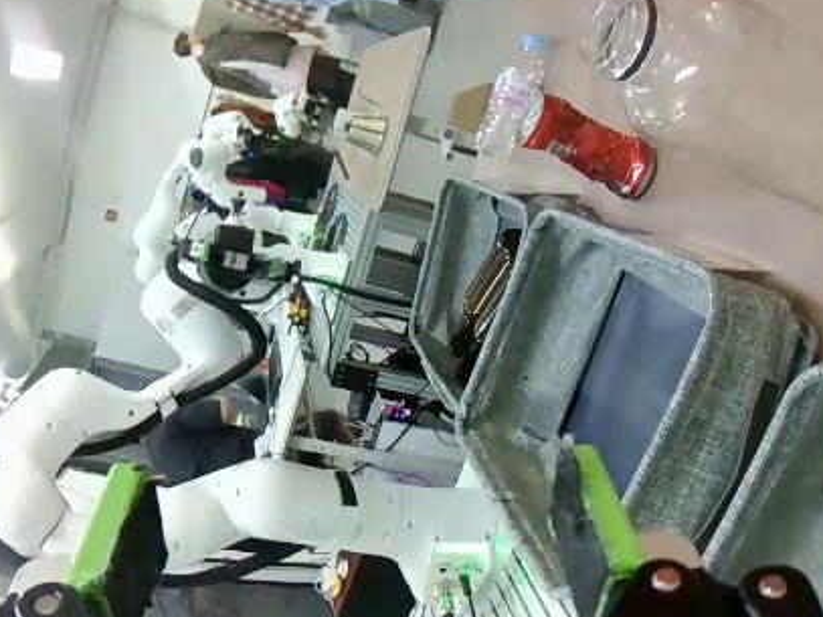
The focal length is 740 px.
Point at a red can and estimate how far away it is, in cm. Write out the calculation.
Position in the image: (619, 160)
Edges: (576, 170), (599, 124)
Size in pixels = √((599 − 576)² + (170 − 124)²) = 51 px
True size ≈ 4.5 cm
Distance from the camera = focal length × true size ÷ size in pixels = 740 × 4.5 ÷ 51 = 65.3 cm
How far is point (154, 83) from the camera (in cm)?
498.3
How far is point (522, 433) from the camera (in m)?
0.660
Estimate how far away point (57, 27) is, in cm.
426.2
